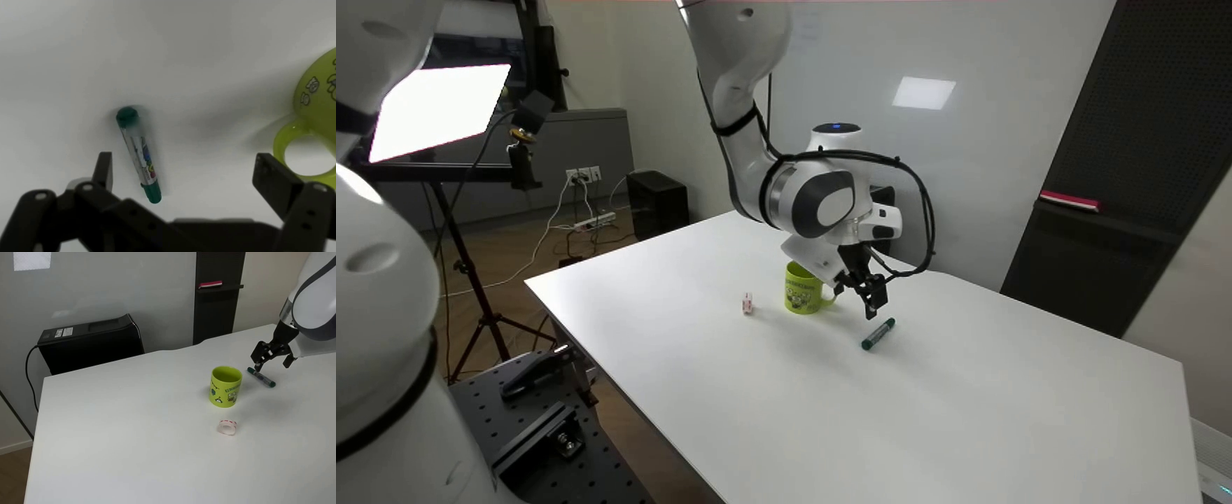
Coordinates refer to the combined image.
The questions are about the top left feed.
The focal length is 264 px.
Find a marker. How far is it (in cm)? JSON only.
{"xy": [140, 158], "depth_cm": 24.9}
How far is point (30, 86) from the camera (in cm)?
22.7
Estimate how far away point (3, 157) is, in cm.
27.4
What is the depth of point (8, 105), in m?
0.238
